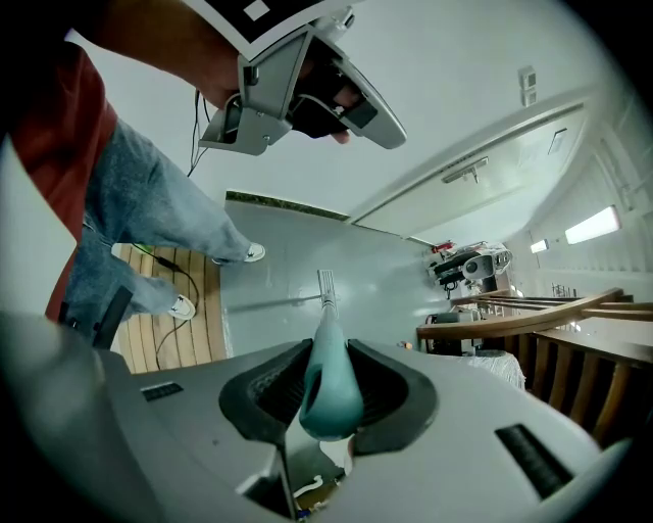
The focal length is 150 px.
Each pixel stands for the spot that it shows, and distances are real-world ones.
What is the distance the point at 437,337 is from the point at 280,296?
2218mm

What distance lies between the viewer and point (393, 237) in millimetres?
2248

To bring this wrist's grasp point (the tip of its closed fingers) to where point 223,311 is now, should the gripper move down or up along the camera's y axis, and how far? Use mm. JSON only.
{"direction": "down", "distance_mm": 265}

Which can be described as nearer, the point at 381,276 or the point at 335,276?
the point at 335,276

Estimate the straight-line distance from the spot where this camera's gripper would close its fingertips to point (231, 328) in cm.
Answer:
100.3

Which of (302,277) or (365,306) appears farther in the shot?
(365,306)

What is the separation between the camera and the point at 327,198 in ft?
4.095

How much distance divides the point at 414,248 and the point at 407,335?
1.561m

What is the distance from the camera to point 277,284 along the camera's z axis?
1.069m

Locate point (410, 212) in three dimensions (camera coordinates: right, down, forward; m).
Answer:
(0.979, -0.565, 1.690)

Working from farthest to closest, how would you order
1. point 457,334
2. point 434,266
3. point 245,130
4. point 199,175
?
1. point 434,266
2. point 457,334
3. point 199,175
4. point 245,130

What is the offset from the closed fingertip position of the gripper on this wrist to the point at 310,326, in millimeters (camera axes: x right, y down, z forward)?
(-134, 454, 1013)

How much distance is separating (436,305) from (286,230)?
3.039 meters

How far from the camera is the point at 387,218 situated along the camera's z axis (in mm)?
1739

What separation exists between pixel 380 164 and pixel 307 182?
20.76 inches

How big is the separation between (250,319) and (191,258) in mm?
606

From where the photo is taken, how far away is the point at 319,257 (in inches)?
53.29

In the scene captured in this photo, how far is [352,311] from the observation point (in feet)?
4.587

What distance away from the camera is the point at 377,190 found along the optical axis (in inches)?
48.62

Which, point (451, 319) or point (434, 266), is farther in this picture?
point (434, 266)

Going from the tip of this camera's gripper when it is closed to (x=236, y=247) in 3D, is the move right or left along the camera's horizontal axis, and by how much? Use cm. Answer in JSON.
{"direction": "left", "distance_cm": 51.6}

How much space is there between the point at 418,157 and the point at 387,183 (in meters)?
0.321

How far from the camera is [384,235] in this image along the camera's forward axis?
209.8 centimetres

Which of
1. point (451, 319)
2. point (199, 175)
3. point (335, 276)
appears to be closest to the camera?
point (199, 175)

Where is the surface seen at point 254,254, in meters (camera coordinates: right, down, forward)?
(-0.500, -0.034, 0.975)

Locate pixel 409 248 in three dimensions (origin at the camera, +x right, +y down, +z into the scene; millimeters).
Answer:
(1399, -195, 2506)

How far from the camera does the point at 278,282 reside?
1.078 meters
